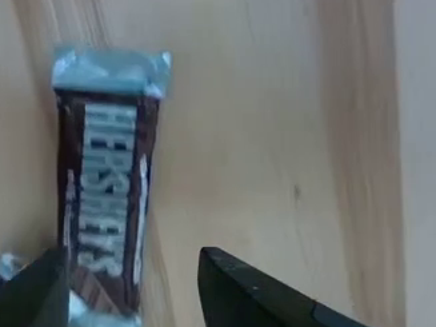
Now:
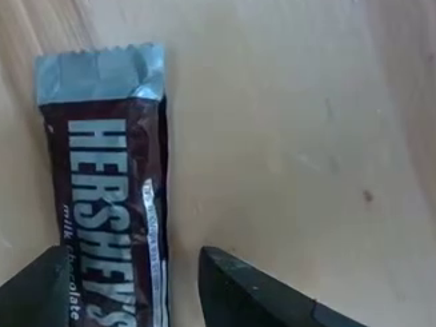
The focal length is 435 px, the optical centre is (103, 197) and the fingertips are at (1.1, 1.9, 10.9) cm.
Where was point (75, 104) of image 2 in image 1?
[93, 94]
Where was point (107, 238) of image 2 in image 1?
[108, 200]
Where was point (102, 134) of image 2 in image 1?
[114, 118]
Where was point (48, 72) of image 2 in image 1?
[69, 64]
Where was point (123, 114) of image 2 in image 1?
[134, 105]
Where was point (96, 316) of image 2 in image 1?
[87, 262]
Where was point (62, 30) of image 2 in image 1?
[80, 25]
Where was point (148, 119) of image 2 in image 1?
[153, 111]
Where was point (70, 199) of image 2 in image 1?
[78, 167]
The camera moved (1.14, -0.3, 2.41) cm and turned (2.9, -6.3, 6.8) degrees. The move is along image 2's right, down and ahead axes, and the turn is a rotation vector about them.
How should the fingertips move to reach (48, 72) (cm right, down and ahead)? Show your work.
Same point in image 1: (69, 64)
Lens distortion: small
Corrected for the turn = (69, 64) rotated by (-2.9, 6.3, -6.8) degrees = (103, 90)
Disparity in x = 103 - 48 = 55 px
Pixels from centre = 103 - 103 = 0 px
Depth = (focal length × move right - pixels from centre × move ahead) / disparity = (435 × 1.14 - 0 × 2.41) / 55 = (495.9 - 0) / 55 = 495.9 / 55 = 9.0 cm
Right of the camera = (x - centre x) × depth / focal length = (48 - 103) × 9.0 / 435 = -1.1 cm
Down from the camera = (y - centre y) × depth / focal length = (72 - 197) × 9.0 / 435 = -2.6 cm
From the fingertips = (right, down, depth) - fingertips = (-1.1, -2.6, 9.0) - (1.1, 1.9, 10.9) = (-2.2, -4.5, -1.9) cm
Between the fingers? no
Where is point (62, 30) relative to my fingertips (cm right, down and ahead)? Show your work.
Same point in image 1: (80, 25)
Lens distortion: small
Corrected for the turn = (80, 25) rotated by (-2.9, 6.3, -6.8) degrees = (109, 51)
Disparity in x = 109 - 62 = 47 px
Pixels from centre = 109 - 103 = 6 px
Depth = (focal length × move right - pixels from centre × move ahead) / disparity = (435 × 1.14 - 6 × 2.41) / 47 = (495.9 - 14.46) / 47 = 481.44 / 47 = 10.2 cm
Right of the camera = (x - centre x) × depth / focal length = (62 - 103) × 10.2 / 435 = -1.0 cm
Down from the camera = (y - centre y) × depth / focal length = (30 - 197) × 10.2 / 435 = -3.9 cm
From the fingertips = (right, down, depth) - fingertips = (-1.0, -3.9, 10.2) - (1.1, 1.9, 10.9) = (-2.1, -5.8, -0.7) cm
Between the fingers? no
